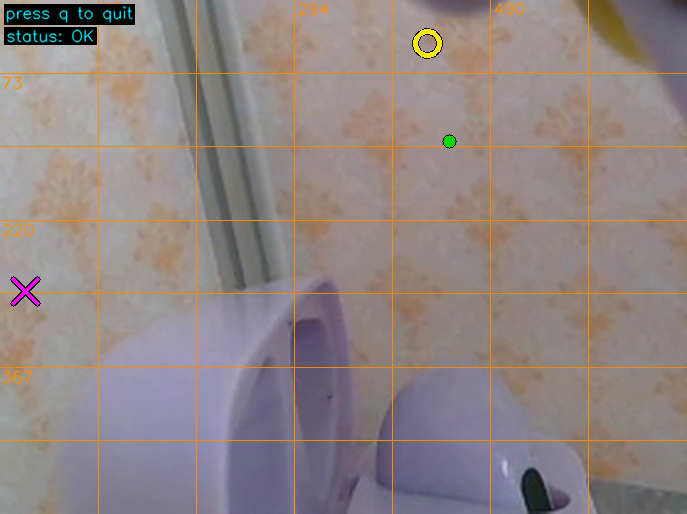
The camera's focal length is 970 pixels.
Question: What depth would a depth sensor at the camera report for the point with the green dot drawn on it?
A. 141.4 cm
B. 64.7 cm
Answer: B

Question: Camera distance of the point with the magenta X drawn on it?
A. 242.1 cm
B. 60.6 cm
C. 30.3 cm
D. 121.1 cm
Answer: B

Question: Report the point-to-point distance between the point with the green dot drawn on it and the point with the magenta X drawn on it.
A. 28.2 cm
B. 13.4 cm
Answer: A

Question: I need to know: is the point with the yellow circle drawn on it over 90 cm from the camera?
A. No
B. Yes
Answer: A

